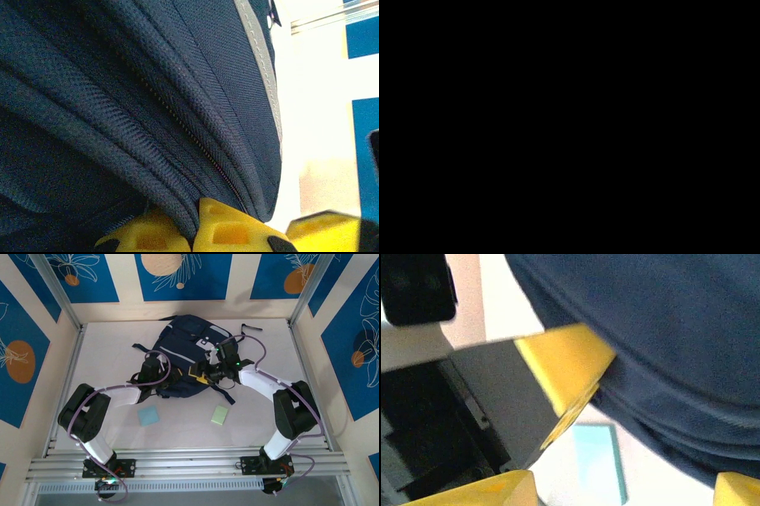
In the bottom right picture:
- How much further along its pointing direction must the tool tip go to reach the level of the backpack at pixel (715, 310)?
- approx. 29 millimetres
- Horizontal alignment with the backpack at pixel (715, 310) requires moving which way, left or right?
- right
